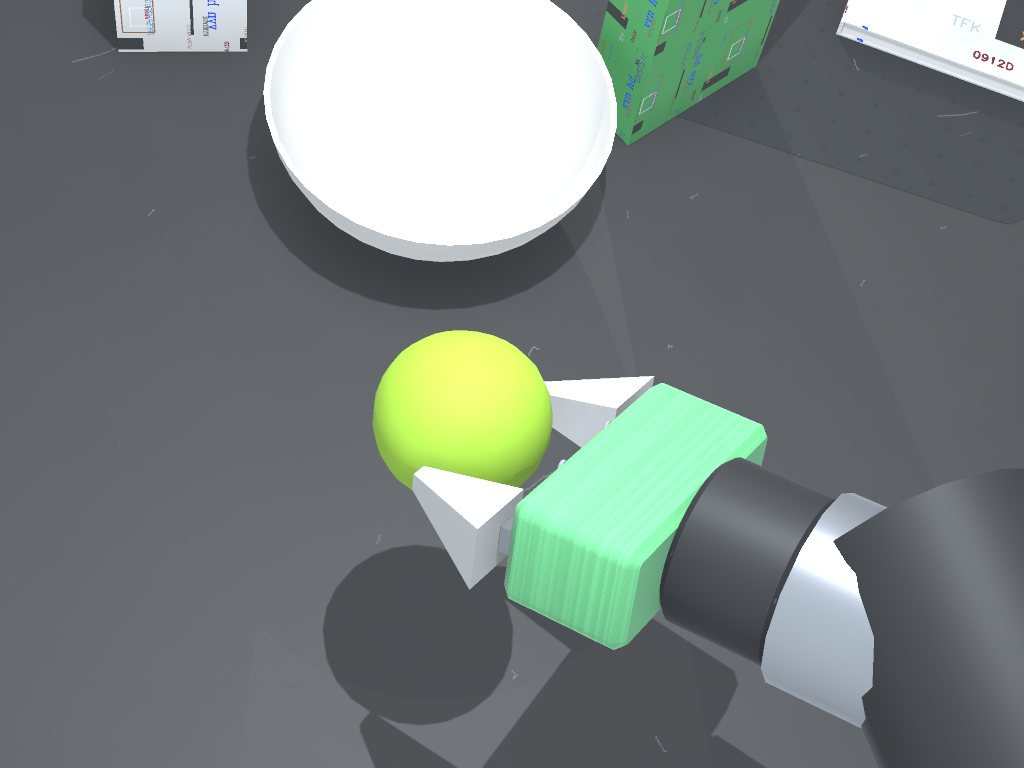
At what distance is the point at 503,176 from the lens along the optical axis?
994 millimetres

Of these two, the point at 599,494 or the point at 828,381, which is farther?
the point at 828,381

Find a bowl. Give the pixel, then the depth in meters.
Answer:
(440, 120), 1.008 meters

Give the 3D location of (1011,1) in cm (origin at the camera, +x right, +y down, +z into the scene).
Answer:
(29.0, -22.2, 109.1)

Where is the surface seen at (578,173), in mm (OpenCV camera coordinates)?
(34, -108, 961)

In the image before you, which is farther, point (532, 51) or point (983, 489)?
point (532, 51)

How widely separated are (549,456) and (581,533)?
0.265m

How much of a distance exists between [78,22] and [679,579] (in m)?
0.529

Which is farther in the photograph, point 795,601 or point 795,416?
point 795,416

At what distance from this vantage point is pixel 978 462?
94.7 centimetres

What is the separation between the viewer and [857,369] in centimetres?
96.6

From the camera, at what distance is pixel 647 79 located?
97.0 centimetres

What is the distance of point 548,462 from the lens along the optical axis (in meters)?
0.918

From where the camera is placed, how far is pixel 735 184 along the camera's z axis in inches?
39.99

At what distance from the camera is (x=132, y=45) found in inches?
39.62

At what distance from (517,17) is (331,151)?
0.399ft

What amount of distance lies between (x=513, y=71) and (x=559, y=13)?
46 mm

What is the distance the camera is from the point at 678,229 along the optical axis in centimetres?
99.6
